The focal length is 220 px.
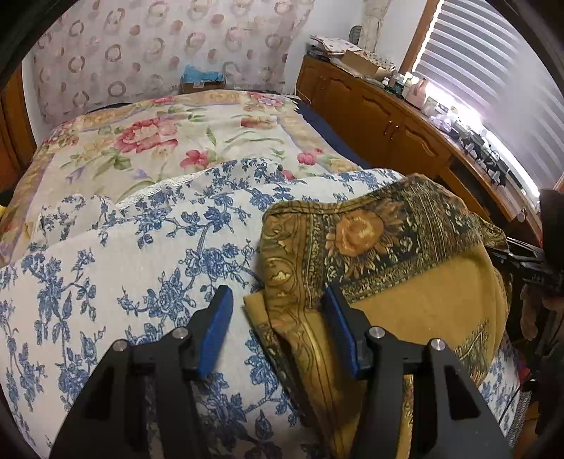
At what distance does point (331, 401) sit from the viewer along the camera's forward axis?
0.080 meters

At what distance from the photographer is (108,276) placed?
4.40 inches

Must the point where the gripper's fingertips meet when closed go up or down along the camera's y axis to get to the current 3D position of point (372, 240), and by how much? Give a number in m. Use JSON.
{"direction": "up", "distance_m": 0.031}

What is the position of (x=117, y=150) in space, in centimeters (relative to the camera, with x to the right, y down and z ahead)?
(-57.6, -29.6, 56.1)

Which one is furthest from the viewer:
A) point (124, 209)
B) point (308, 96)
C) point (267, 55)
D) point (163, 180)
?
point (308, 96)

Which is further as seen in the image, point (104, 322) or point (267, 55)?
point (267, 55)

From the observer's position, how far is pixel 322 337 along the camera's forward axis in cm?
10.0

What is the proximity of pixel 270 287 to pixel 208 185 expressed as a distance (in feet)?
1.458

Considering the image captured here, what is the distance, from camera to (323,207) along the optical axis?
15.5cm

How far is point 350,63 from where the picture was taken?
3.780ft

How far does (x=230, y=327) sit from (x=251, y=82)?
6.304ft

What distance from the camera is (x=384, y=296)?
0.398 ft

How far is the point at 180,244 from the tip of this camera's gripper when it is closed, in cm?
7.4

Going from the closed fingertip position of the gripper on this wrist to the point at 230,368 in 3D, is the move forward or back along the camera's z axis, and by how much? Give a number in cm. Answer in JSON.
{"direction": "back", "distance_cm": 2.7}

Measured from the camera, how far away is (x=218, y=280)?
0.436 ft

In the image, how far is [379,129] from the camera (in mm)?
1146

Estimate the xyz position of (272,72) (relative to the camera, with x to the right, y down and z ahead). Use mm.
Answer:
(-63, -1387, 1474)

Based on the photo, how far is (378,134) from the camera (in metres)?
1.168

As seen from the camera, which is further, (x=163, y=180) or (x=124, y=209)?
(x=163, y=180)

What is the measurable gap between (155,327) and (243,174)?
424 mm

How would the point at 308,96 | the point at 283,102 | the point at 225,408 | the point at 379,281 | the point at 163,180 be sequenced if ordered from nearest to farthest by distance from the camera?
the point at 225,408 → the point at 379,281 → the point at 163,180 → the point at 283,102 → the point at 308,96

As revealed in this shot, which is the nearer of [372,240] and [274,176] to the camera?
[372,240]

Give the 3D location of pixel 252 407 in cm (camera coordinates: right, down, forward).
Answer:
(-1.6, 9.8, 9.3)

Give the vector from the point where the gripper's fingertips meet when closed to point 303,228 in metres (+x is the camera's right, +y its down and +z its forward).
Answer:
(0.016, -0.039, 0.012)

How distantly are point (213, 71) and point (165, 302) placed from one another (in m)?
1.812

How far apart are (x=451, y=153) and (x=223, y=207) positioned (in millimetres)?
1177

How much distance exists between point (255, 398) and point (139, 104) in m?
1.188
